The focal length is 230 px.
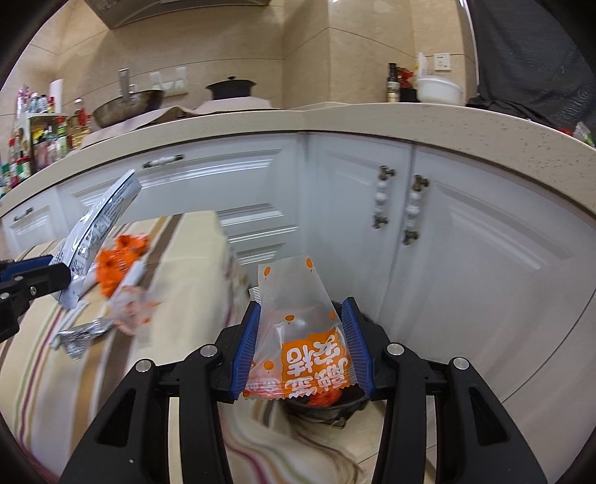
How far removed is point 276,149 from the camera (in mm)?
614

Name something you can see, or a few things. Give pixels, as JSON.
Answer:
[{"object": "foil wrapper", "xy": [82, 331]}, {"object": "clear orange-print bag", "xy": [130, 301]}, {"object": "black-lined trash bin", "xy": [320, 406]}]

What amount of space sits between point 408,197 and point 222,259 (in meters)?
0.31

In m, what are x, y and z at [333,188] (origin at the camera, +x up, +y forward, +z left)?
(0.157, 0.572, -0.083)

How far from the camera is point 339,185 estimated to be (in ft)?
1.78

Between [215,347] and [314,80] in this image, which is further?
[314,80]

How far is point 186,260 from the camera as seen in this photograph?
29.1 cm

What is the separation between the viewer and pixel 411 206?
316mm

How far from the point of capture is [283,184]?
26.73 inches

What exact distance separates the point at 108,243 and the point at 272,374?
15.10 inches

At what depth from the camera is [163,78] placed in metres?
0.67

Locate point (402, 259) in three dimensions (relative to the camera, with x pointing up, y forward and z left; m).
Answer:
(-0.018, 0.394, -0.188)

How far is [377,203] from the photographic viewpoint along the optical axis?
1.248 feet

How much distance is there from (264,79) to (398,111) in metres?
0.99

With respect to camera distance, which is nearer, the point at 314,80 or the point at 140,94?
the point at 140,94

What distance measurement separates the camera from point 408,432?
4.0 cm

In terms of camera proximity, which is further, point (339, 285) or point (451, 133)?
point (339, 285)

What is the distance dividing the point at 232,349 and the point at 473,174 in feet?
1.05
